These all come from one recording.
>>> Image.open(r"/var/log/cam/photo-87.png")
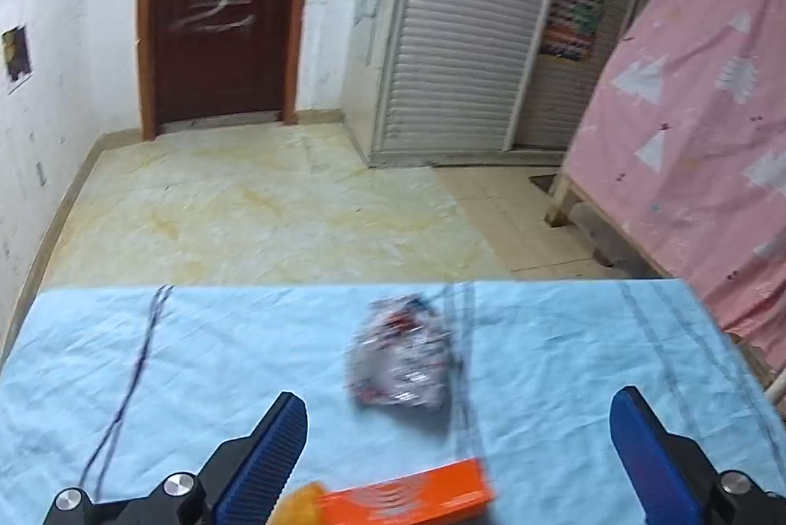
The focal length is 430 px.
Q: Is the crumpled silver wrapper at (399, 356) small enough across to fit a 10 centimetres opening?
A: Yes
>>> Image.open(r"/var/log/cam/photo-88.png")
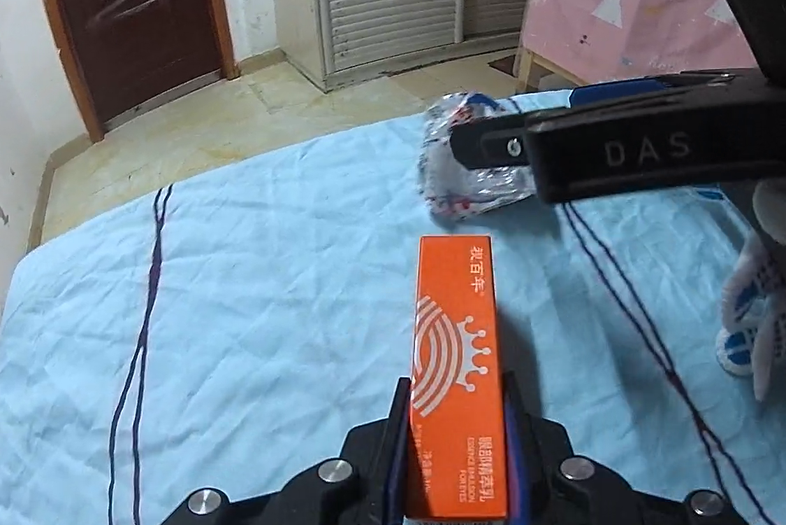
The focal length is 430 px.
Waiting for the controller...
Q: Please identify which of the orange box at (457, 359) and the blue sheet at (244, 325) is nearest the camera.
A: The orange box
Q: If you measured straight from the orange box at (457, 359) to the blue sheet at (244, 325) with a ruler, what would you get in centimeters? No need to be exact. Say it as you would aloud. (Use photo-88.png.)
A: Nine centimetres
